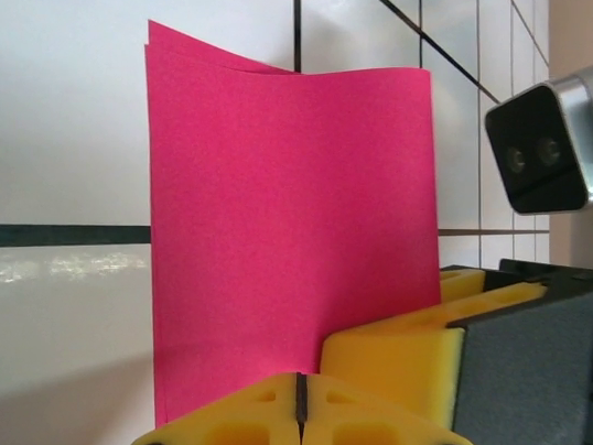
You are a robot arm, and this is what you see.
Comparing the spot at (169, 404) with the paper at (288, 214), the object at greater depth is the paper at (288, 214).
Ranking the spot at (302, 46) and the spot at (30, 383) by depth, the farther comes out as the spot at (302, 46).
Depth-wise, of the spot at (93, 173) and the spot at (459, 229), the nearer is the spot at (93, 173).
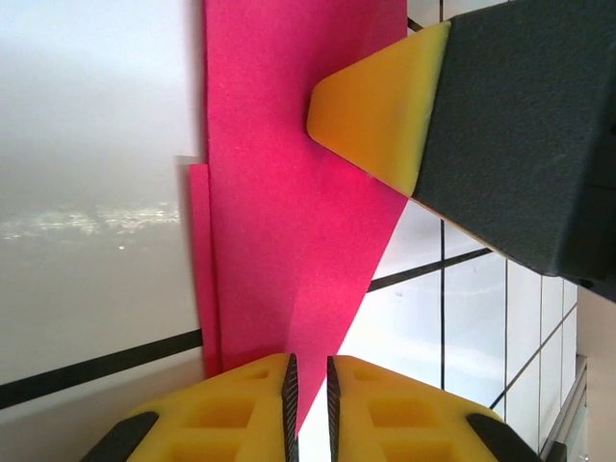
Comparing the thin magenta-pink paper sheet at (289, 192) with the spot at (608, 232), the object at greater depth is the thin magenta-pink paper sheet at (289, 192).
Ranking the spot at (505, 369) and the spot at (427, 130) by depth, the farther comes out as the spot at (505, 369).
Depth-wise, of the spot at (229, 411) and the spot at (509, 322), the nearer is the spot at (229, 411).
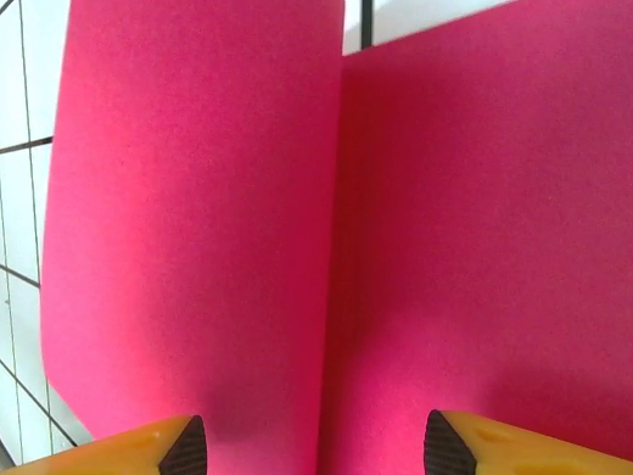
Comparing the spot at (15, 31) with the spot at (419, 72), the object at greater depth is the spot at (15, 31).
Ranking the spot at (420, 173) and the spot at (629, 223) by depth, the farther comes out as the spot at (420, 173).
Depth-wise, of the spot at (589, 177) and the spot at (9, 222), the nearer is the spot at (589, 177).
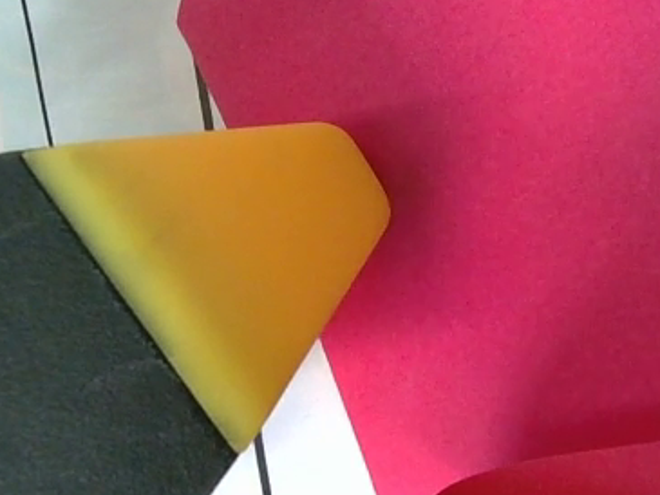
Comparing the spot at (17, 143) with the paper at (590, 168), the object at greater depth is the spot at (17, 143).
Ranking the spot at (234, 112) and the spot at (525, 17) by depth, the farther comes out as the spot at (234, 112).
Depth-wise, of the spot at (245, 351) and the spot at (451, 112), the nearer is the spot at (245, 351).
